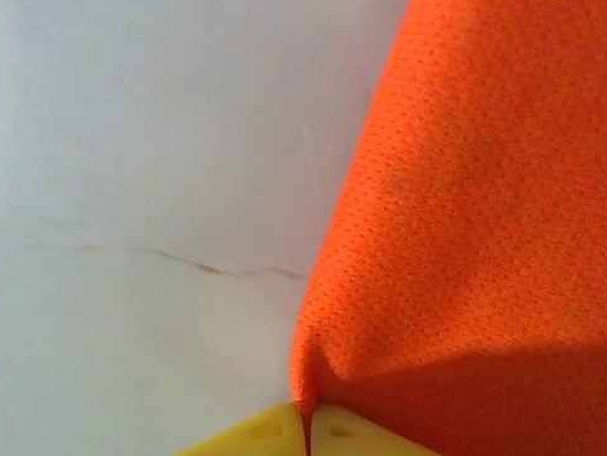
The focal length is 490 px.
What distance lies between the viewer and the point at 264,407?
4.21 inches

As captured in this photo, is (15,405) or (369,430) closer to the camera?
(369,430)

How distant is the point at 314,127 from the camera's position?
0.299ft

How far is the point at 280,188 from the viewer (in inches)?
3.69

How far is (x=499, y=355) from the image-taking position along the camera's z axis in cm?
9.6

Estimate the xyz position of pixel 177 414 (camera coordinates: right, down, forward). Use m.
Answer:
(-0.028, 0.041, 0.106)

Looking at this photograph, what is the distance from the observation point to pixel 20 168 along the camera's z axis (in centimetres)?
9.0

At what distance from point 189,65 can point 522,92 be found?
5.8 cm

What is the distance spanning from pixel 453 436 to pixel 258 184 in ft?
0.215

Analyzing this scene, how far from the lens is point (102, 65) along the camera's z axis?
8.6cm

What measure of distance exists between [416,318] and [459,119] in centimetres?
3.7

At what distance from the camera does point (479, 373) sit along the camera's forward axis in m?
0.097

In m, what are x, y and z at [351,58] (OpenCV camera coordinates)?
(0.008, -0.030, 0.088)

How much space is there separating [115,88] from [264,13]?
2.9 cm

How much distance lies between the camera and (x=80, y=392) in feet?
0.339

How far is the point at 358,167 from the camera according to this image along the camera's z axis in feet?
0.295

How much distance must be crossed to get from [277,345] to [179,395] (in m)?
0.024

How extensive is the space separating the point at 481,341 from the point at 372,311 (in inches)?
0.92

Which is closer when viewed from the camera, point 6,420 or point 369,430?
point 369,430

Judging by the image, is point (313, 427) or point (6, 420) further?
point (6, 420)

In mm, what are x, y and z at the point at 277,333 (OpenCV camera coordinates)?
(-5, 22, 102)
